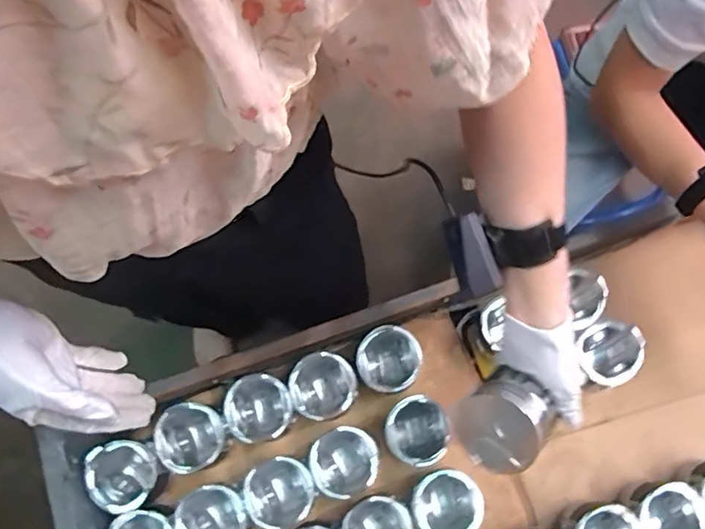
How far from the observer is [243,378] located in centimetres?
69.1

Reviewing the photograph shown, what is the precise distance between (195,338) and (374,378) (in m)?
0.769

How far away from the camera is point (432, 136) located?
4.649 ft

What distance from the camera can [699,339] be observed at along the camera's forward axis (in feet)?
2.482

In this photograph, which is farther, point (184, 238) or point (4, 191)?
point (184, 238)

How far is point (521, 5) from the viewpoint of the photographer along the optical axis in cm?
28.2

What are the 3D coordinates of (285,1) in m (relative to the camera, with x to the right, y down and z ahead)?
(-0.024, -0.096, 0.209)

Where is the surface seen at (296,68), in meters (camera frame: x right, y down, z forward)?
(-0.023, -0.085, 0.247)

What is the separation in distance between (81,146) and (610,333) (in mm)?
647

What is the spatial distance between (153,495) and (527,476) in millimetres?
480

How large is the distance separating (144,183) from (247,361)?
17.60 inches

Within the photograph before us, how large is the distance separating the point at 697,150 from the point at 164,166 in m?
0.584

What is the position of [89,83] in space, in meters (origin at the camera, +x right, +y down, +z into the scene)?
(-0.099, -0.068, 0.223)

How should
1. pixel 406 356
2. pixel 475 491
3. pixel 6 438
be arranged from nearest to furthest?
pixel 475 491 < pixel 406 356 < pixel 6 438

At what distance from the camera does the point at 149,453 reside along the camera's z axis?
0.686 meters

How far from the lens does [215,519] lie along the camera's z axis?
0.699 meters

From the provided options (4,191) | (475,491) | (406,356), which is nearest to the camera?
(4,191)

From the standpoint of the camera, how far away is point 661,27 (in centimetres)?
56.5

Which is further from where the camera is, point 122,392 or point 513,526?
point 513,526

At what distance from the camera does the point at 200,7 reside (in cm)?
19.4

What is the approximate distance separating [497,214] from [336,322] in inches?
12.16

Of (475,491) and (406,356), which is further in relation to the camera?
(406,356)

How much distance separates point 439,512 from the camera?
665 millimetres
